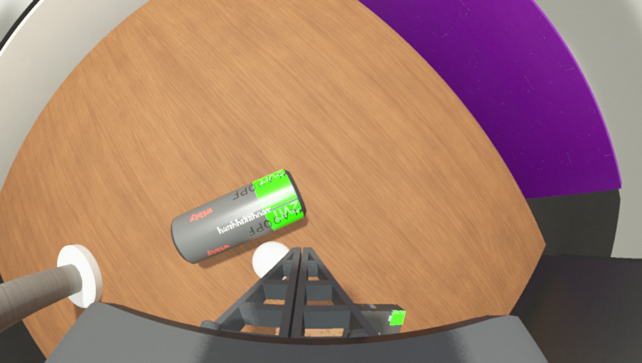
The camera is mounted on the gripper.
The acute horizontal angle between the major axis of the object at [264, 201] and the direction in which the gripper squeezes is 24°.
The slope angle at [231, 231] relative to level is 24°.
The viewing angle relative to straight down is 11°.
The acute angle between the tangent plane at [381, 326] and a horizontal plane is 0°.
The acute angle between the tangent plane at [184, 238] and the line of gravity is 88°.
